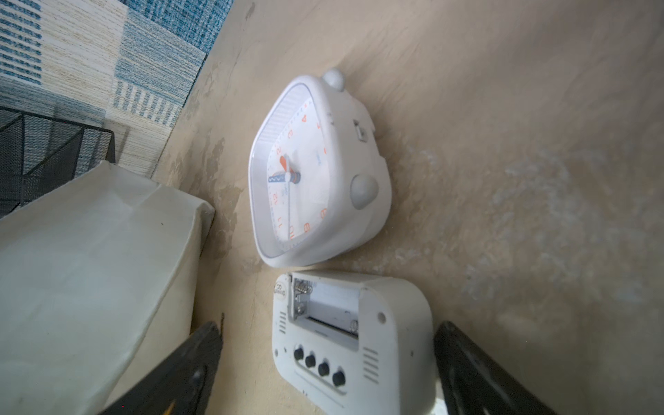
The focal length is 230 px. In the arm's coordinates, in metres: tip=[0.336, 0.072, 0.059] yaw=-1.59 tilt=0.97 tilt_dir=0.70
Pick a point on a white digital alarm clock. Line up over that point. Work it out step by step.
White digital alarm clock: pixel (352, 341)
Where the gripper would land: (358, 328)
Error right in the picture ≈ -0.003 m
Error up in the picture ≈ -0.005 m
Picture right, in the arm's axes = (cos(yaw), sin(yaw)) = (cos(-1.59), sin(-1.59)) = (-0.019, -1.000)
Picture up, in the arm's axes = (-sin(yaw), cos(yaw)) = (1.000, -0.019)
Move = error right × picture right + error up × picture up = -0.003 × (-0.019, -1.000) + (-0.005) × (1.000, -0.019) = (-0.005, 0.003) m
New position = tip + move = (0.336, 0.072) + (-0.005, 0.003) = (0.331, 0.075) m
Length of the move = √((-0.005)² + 0.003²) = 0.006 m
Lined up before moving (within 0.02 m)? 0.006 < 0.02, so yes
